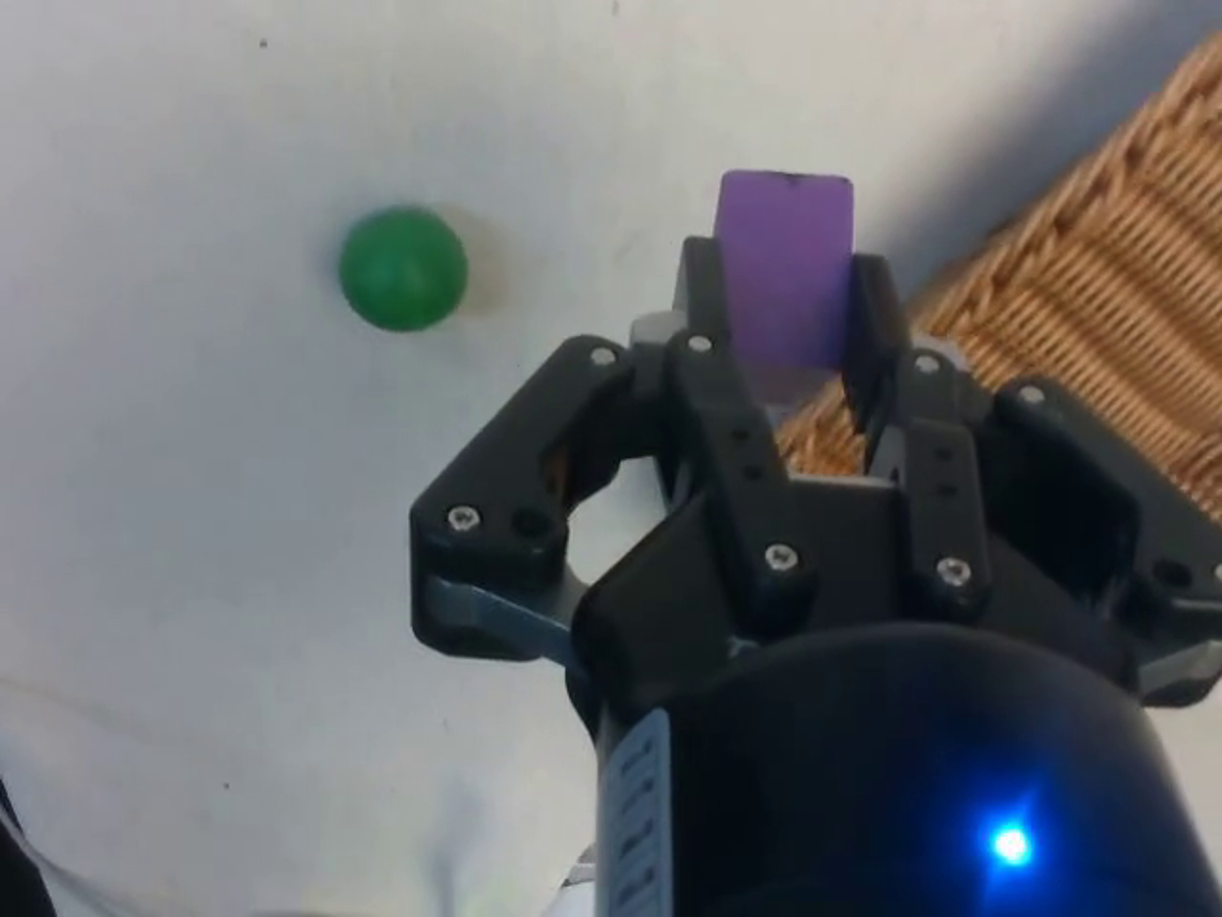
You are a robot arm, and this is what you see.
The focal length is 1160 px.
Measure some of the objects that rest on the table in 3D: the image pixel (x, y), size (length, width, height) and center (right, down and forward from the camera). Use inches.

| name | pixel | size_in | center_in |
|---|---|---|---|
| green ball | [400, 268] | [1.6, 1.3, 1.6] | [-2.8, -2.8, 16.1] |

